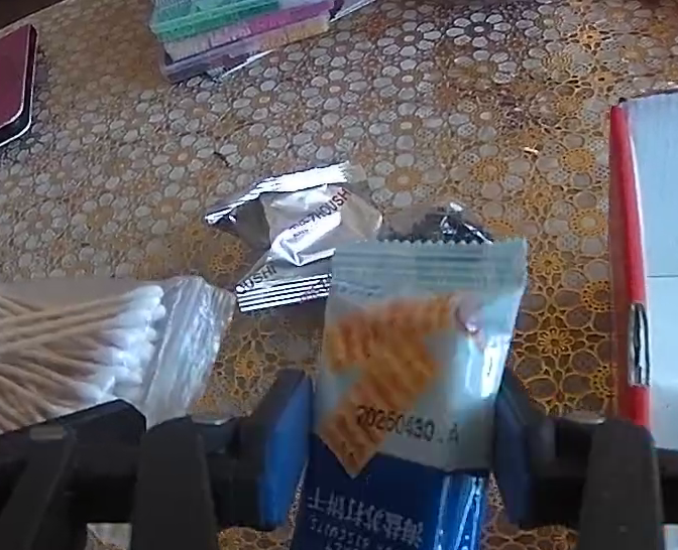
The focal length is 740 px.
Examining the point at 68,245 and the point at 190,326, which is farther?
the point at 68,245

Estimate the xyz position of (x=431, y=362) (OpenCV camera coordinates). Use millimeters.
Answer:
(16, 15, 128)

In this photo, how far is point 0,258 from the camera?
1.519ft

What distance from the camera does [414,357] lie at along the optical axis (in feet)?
0.425

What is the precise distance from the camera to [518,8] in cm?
49.2

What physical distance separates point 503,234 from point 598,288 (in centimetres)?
5.9

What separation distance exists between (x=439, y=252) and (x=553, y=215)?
0.837 ft

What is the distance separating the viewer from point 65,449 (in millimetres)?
88

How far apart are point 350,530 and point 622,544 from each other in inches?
2.96

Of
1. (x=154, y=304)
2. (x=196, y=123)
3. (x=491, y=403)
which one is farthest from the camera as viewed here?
(x=196, y=123)

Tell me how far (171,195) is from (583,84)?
0.262 metres

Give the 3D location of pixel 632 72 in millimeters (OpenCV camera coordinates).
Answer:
(179, -124, 425)

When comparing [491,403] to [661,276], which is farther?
[661,276]

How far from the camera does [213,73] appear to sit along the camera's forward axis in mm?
526

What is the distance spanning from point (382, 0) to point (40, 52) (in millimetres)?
319

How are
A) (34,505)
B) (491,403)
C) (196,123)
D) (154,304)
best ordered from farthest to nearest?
(196,123) > (154,304) > (491,403) > (34,505)

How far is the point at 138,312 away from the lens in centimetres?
19.7

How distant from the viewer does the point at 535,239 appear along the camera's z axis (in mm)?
367

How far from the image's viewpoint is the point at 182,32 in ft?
1.666

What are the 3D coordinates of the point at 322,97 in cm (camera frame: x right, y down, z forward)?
(-1.2, -11.5, 47.9)

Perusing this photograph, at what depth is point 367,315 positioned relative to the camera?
0.138 meters

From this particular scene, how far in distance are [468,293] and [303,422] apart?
0.037 metres

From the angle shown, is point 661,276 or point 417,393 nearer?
point 417,393
